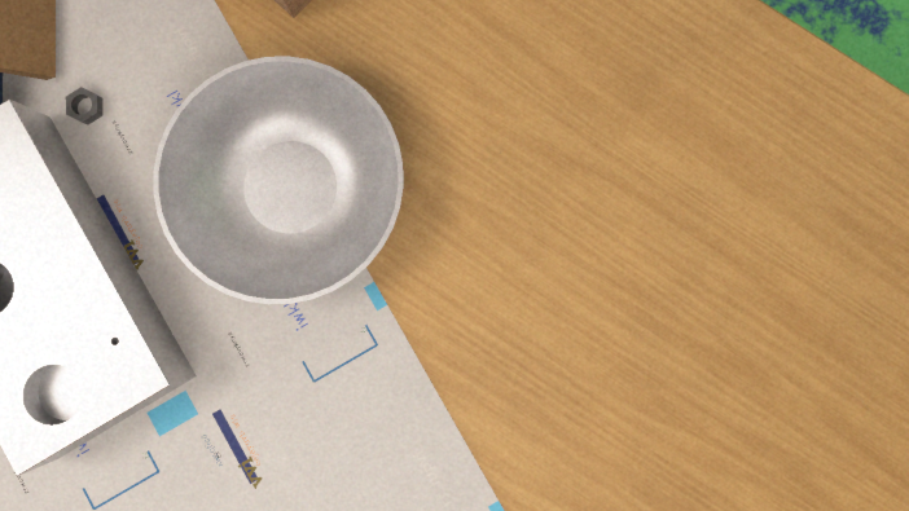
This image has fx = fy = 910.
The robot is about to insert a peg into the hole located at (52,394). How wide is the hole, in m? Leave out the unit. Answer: 0.033
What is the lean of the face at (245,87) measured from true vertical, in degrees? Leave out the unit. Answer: 30
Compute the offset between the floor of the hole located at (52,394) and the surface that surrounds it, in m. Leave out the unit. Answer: 0.020
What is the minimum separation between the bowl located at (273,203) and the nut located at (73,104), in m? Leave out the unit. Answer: 0.064
